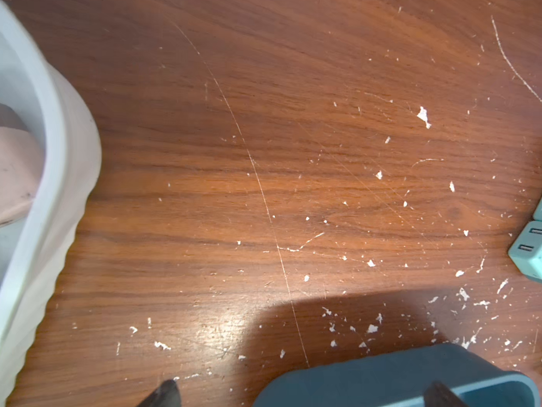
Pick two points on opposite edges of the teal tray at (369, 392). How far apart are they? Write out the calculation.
True size ≈ 22.6 cm
Edges: (257, 397), (539, 397)
Size in the image = 539 − 257 = 282 px
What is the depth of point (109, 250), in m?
0.16
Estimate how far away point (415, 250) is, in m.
0.22
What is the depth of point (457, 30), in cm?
19.0
